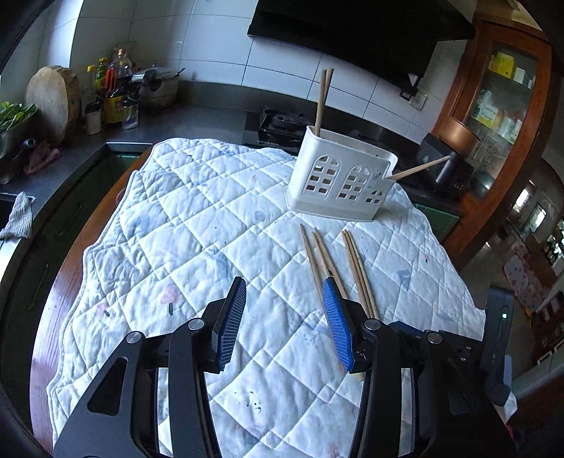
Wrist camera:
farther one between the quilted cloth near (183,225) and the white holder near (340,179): white holder
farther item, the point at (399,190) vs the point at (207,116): point at (207,116)
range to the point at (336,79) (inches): 34.4
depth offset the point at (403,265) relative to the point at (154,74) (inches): -7.5
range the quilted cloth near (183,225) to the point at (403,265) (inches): 15.2
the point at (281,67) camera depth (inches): 32.2
